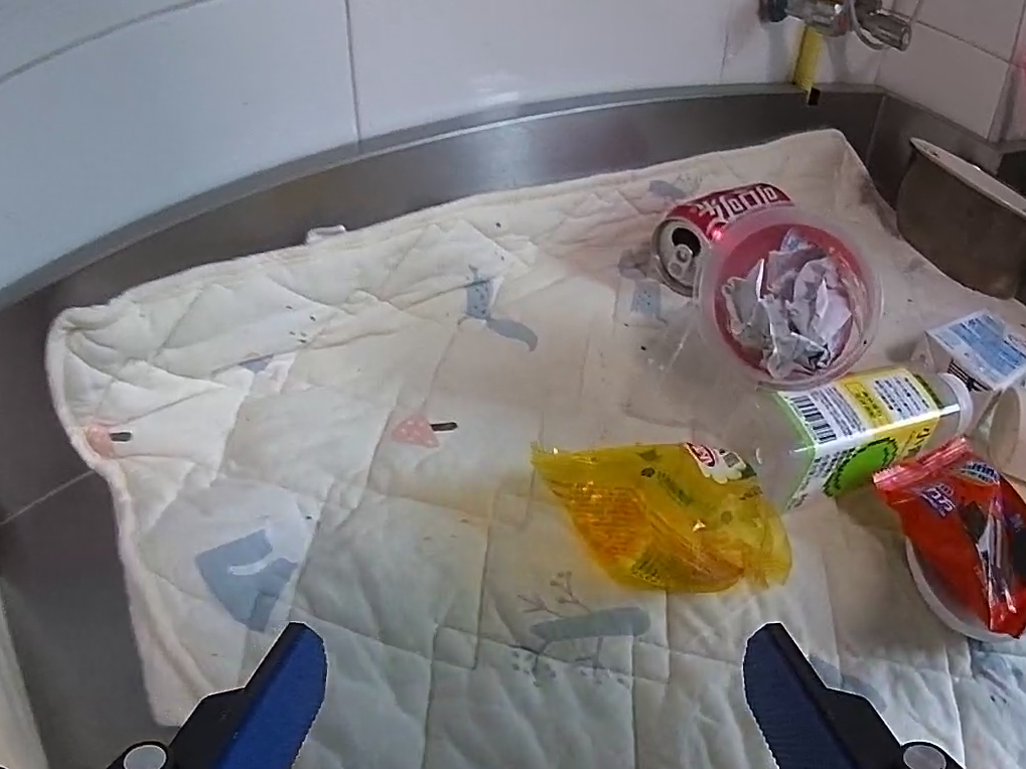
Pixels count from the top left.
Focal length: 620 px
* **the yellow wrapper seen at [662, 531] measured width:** 9 cm.
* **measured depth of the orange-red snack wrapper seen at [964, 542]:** 23 cm.
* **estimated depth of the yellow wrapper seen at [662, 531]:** 25 cm.
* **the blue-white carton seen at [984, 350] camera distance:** 33 cm.
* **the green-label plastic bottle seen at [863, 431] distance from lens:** 26 cm.
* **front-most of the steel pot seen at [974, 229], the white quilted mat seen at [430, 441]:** The white quilted mat.
